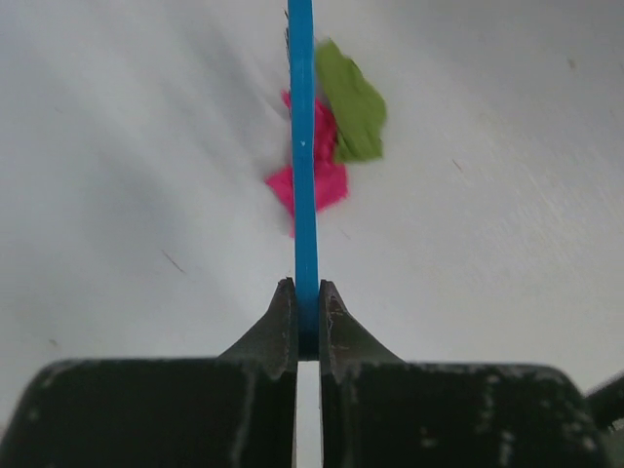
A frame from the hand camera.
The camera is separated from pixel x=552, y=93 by 0.275 m.
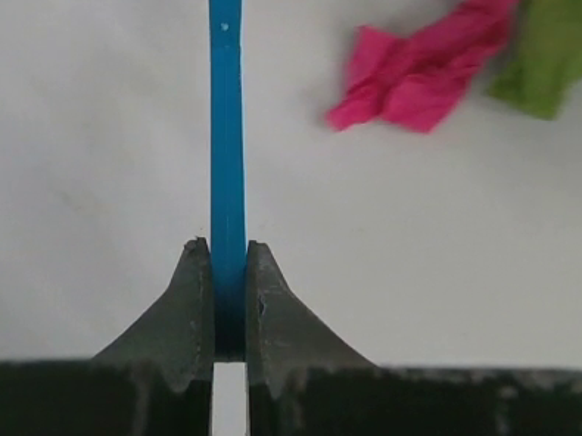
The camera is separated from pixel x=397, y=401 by 0.035 m.
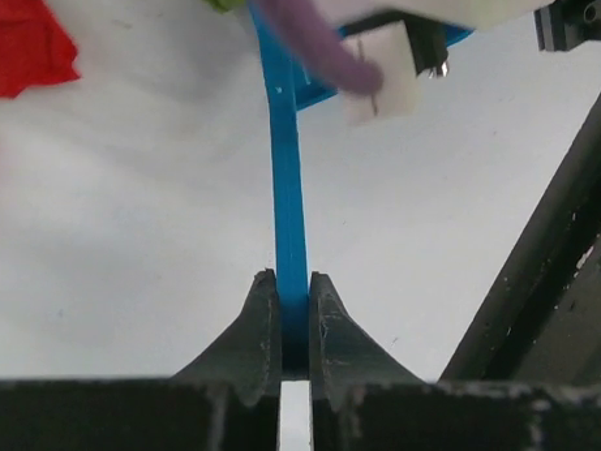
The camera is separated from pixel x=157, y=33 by 0.239 m.
